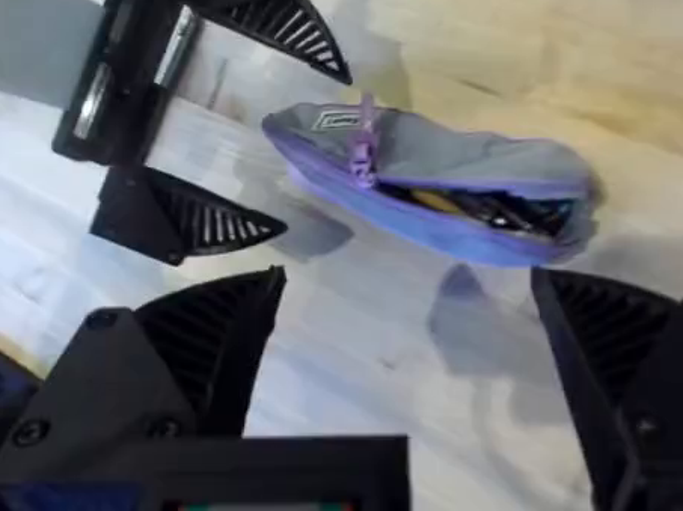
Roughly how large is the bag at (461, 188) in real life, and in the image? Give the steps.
Physical size ≈ 21.2 cm
Edge pixels: (273, 143), (591, 220)
Apparent size = √((591 - 273)² + (220 - 143)²) = 327 px
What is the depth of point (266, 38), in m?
0.301
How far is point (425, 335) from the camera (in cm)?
40.1
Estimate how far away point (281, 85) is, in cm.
44.8
